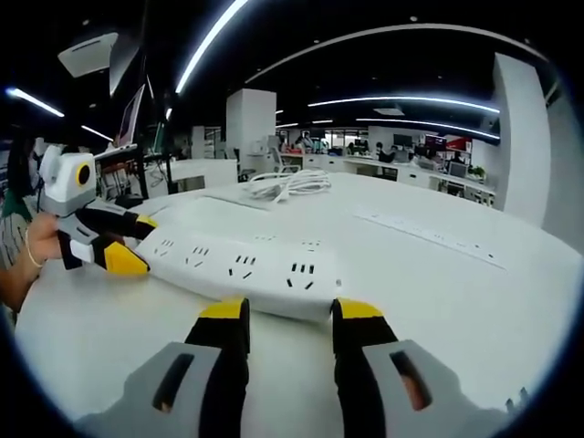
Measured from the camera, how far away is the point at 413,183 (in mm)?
1815

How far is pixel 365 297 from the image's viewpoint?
144mm

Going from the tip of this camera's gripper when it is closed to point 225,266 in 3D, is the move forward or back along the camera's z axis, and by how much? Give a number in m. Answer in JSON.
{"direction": "forward", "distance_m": 0.024}

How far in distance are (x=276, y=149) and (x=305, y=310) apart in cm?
351.4

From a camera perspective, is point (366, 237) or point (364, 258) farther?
point (366, 237)

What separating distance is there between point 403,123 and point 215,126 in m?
5.371

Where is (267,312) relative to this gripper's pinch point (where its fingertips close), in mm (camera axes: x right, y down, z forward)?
(-28, 14, 1)

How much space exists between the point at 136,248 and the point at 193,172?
1912mm

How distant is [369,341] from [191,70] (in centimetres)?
431.6

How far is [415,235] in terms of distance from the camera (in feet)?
0.832

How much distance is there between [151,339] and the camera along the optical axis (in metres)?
0.088

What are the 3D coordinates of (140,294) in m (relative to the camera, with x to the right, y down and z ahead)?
(-0.138, 0.070, 0.127)

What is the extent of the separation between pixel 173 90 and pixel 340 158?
423.8cm

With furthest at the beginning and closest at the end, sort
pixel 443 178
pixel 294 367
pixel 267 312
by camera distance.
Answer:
pixel 443 178 > pixel 267 312 > pixel 294 367

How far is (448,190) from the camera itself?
248.6 cm

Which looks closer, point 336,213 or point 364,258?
point 364,258

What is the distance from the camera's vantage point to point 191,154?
15.458ft

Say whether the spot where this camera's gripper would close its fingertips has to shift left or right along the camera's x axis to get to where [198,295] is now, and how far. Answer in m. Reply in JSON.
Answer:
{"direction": "left", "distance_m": 0.092}

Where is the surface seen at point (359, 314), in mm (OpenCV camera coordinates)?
(34, 48, 84)

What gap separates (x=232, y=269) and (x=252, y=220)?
170 millimetres

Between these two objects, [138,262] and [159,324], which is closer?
[159,324]

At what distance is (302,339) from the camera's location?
0.351ft

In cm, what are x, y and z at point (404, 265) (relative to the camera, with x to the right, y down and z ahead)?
(12.7, 5.2, 18.4)

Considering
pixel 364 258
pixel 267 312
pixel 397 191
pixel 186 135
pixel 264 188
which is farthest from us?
pixel 186 135

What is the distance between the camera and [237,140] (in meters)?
3.933

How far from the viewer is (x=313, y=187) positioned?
51.1 centimetres

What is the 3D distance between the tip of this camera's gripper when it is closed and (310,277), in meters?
0.015
